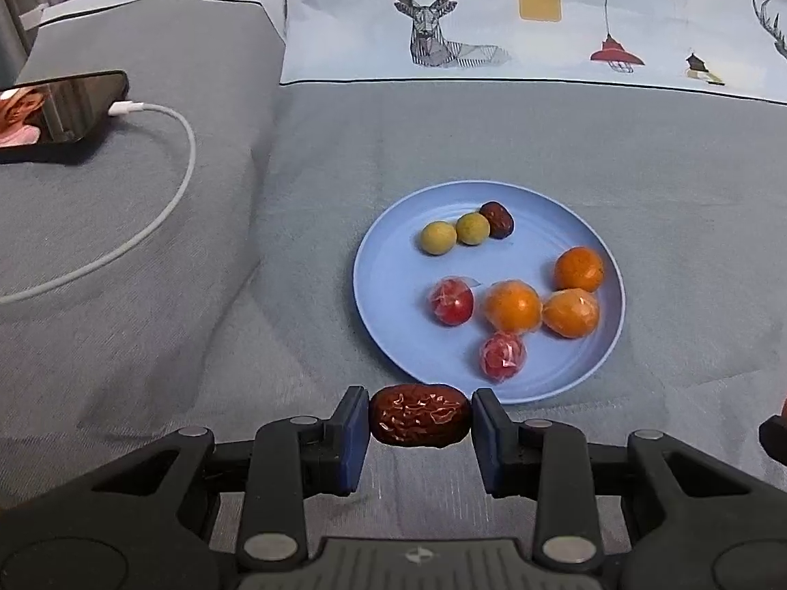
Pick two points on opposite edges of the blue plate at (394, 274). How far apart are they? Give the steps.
Physical size: about 19.8 cm
Edges: (354, 260), (623, 319)
Apparent size = sqrt((623 - 354)^2 + (319 - 260)^2) = 275 px
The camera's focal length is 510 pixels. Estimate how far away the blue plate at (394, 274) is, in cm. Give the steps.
Depth = focal length * physical size / apparent size = 510 * 19.8 / 275 = 36.7 cm
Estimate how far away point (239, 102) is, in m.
0.348
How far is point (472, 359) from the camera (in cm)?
34.1
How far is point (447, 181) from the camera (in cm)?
45.4
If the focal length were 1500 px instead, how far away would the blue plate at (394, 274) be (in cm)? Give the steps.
Depth = focal length * physical size / apparent size = 1500 * 19.8 / 275 = 108.0 cm
